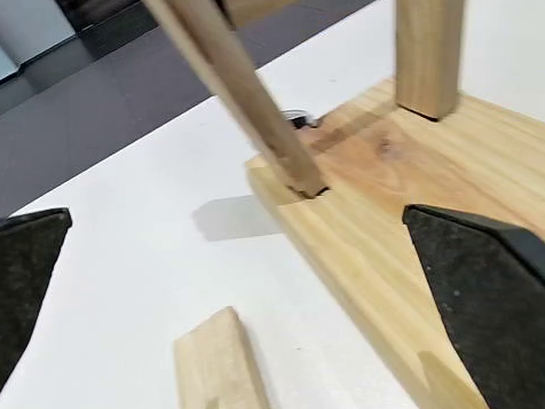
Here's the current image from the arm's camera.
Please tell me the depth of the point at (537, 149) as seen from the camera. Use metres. The depth is 0.19 m.
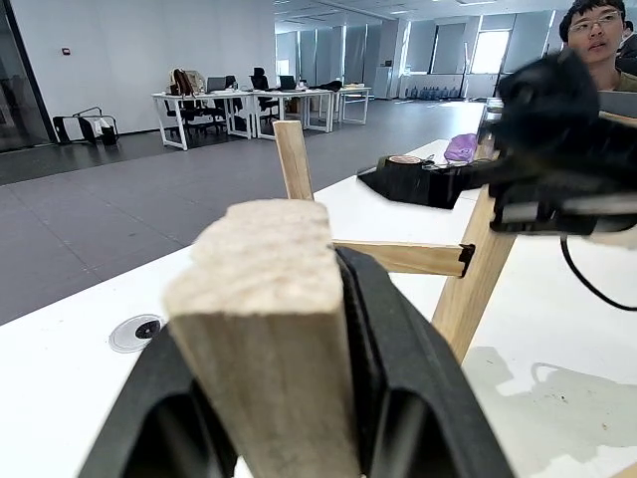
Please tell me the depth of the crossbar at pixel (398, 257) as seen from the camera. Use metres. The depth is 0.21 m.
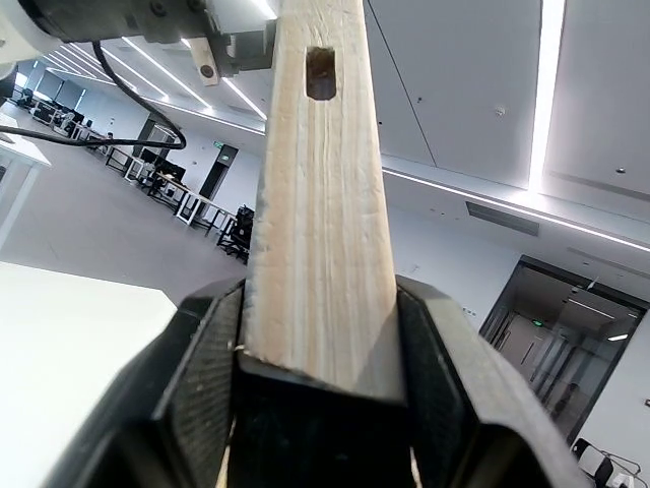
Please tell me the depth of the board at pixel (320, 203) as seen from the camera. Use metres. The depth is 0.09 m.
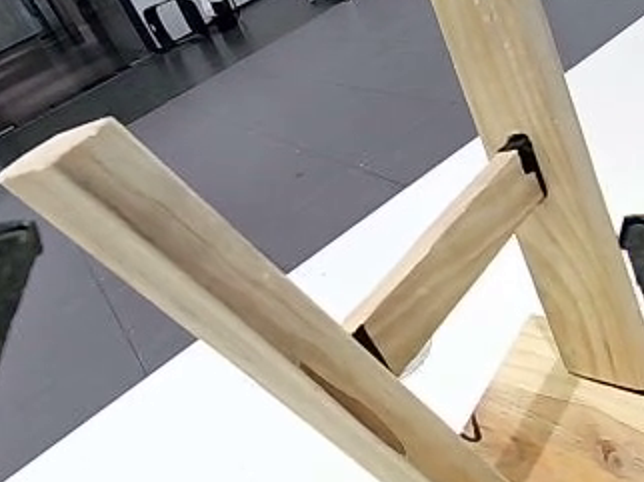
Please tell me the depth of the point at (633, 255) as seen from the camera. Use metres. The depth is 0.09 m.
